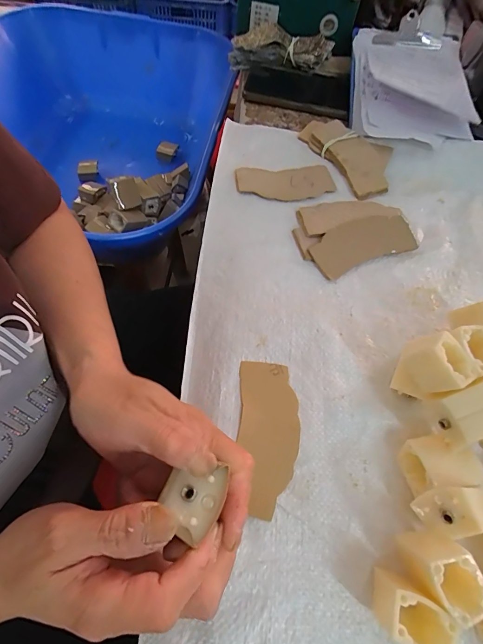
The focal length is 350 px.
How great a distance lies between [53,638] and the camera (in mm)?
392

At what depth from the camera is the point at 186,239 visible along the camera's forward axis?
4.085 feet

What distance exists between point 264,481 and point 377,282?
0.215 metres

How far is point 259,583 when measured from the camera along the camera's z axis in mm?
220

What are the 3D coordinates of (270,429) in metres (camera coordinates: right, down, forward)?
(0.022, 0.081, 0.265)

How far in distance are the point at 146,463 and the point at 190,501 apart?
60 mm

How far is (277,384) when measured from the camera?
283 mm

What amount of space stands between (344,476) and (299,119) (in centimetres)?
43.0

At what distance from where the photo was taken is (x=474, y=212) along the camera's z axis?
1.315 ft

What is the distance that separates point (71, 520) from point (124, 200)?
0.460 metres

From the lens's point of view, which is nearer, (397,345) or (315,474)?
(315,474)

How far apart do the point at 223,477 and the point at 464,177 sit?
0.447 metres

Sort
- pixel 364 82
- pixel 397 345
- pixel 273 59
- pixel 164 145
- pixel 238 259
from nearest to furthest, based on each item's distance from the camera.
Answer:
pixel 397 345
pixel 238 259
pixel 364 82
pixel 273 59
pixel 164 145

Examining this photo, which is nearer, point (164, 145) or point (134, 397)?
point (134, 397)

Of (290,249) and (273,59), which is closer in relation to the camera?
(290,249)

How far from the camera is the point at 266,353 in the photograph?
0.968 feet

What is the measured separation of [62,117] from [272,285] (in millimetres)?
790

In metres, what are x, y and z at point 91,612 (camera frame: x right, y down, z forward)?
(-0.063, 0.123, 0.147)

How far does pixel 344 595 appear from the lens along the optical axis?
0.727 feet

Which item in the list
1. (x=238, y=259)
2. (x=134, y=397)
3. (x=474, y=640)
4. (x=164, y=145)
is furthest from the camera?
(x=164, y=145)

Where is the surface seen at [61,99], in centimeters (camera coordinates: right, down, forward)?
(-41.8, -51.7, 80.9)

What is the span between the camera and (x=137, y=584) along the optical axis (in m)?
0.151

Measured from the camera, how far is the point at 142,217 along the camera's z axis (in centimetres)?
52.4
